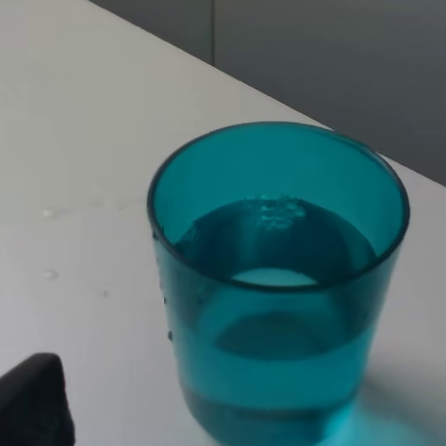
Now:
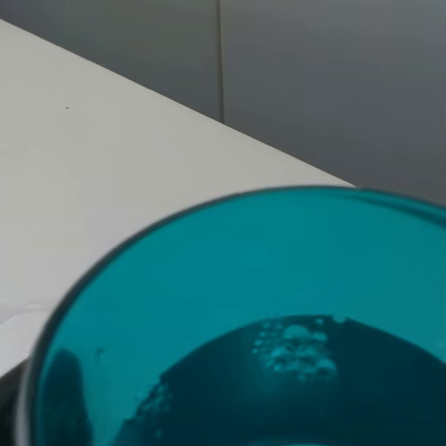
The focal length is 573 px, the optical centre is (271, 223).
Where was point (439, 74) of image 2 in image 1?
[395, 32]
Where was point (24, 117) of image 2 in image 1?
[53, 59]
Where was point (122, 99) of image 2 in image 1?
[133, 45]
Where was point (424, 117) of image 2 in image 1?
[383, 67]
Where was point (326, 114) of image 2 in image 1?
[304, 61]
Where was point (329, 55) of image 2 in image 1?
[307, 10]
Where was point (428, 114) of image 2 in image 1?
[386, 65]
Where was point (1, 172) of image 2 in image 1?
[41, 104]
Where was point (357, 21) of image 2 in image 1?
out of view
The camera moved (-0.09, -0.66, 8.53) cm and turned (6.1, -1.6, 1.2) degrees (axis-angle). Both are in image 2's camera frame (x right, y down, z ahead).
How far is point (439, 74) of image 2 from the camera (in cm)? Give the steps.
In image 1: (395, 32)
Lens distortion: small
With the camera's turn undone = (395, 32) rotated by (-6.1, 1.6, -1.2) degrees = (405, 94)
Shift in x = 405 − 439 = -34 px
Pixels from centre = 405 − 271 = 134 px
Depth = (focal length × move right − pixels from centre × move ahead) / shift = (573 × (-0.09) − 134 × 8.53) / (-34) = (-51.57 − 1143.02) / (-34) = -1194.59 / (-34) = 35.1 cm
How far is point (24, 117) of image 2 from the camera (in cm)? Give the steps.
In image 1: (53, 59)
Lens distortion: small
With the camera's turn undone = (53, 59) rotated by (-6.1, 1.6, -1.2) degrees = (73, 129)
Shift in x = 73 − 24 = 49 px
Pixels from centre = 73 − 271 = -198 px
Depth = (focal length × move right − pixels from centre × move ahead) / shift = (573 × (-0.09) − (-198) × 8.53) / 49 = (-51.57 − (-1688.94)) / 49 = 1637.37 / 49 = 33.4 cm
